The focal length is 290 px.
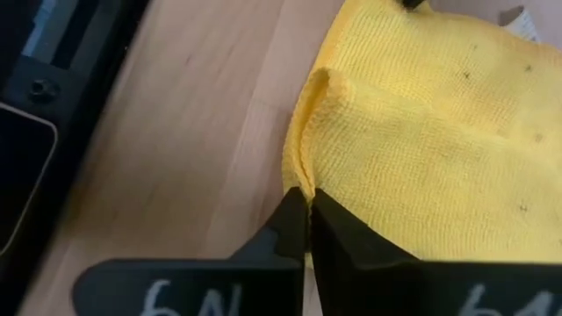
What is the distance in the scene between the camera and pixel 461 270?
35 mm

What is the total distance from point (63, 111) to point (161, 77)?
0.111ft

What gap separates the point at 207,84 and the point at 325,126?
0.160 feet

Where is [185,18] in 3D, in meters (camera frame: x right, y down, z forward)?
(-0.039, -0.056, 0.114)

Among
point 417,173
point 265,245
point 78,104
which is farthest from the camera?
point 417,173

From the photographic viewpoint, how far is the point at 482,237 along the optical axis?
0.123 metres

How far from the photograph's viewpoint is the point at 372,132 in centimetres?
11.3

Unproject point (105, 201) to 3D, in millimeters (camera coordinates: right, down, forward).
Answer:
(-63, 15, 100)

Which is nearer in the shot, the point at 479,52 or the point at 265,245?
the point at 265,245

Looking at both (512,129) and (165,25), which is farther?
(512,129)

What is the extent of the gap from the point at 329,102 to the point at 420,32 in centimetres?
6.1

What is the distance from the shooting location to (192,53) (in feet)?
0.369

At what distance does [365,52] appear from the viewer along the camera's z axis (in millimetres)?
122

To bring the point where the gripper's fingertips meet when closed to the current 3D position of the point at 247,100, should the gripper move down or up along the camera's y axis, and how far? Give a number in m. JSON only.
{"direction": "up", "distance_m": 0.042}

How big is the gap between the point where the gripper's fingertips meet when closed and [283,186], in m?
0.013

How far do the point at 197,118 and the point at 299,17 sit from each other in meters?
0.062

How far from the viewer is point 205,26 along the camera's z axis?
0.376 feet

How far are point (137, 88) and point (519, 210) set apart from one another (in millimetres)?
171

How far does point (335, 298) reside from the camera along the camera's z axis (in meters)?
0.070

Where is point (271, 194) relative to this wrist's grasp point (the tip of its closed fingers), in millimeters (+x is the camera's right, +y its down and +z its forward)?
(-15, -4, 3)

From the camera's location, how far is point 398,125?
0.380 ft

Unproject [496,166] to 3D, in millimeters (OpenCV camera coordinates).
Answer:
(96, 4, 127)

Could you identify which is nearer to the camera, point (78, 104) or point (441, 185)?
point (78, 104)

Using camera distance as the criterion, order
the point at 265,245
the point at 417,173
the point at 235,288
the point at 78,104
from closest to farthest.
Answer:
the point at 235,288 < the point at 265,245 < the point at 78,104 < the point at 417,173

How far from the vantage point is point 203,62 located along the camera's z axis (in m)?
0.113

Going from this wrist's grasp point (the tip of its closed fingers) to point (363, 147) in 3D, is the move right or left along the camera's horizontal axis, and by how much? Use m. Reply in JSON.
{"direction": "right", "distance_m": 0.022}

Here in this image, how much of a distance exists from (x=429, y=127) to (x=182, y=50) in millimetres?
106
